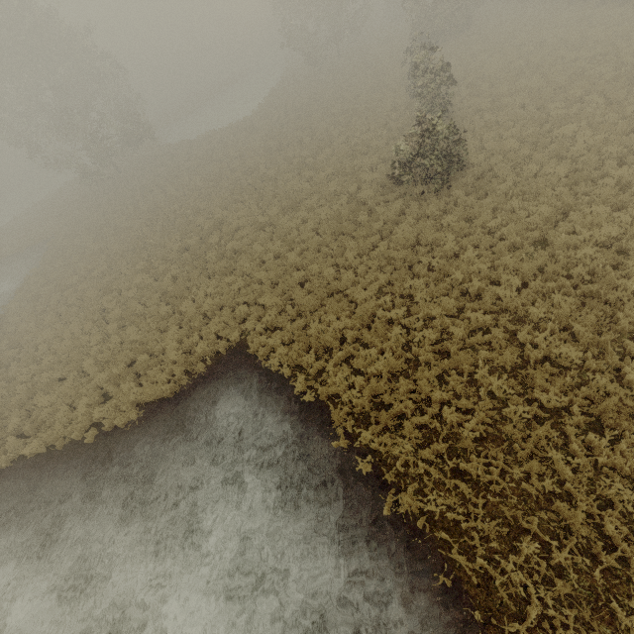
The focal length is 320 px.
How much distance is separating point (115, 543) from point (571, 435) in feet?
38.7

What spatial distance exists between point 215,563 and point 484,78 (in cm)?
2801

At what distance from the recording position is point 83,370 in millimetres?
14648

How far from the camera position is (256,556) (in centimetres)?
750

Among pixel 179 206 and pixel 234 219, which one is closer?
pixel 234 219

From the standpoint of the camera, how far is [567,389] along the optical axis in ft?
23.7

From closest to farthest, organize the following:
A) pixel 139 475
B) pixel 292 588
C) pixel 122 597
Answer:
pixel 292 588 < pixel 122 597 < pixel 139 475

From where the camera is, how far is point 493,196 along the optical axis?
12406 mm

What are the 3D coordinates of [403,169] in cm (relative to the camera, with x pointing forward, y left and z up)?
(1336, -365, 620)

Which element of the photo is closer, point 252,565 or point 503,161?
point 252,565

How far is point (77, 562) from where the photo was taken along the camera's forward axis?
29.1 feet

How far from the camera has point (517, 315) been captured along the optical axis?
9062mm

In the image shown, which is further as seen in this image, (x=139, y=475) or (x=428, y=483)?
(x=139, y=475)

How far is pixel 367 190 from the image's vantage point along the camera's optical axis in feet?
50.3

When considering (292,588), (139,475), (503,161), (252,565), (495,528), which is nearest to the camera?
(495,528)

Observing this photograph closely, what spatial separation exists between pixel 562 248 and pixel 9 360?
25.5 m

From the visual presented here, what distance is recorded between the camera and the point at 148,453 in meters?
10.4

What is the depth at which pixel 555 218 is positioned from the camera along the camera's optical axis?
10.4 m

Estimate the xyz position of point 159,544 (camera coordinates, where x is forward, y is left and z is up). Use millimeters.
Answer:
(8422, 4171, -6040)

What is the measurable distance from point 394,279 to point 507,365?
473 centimetres
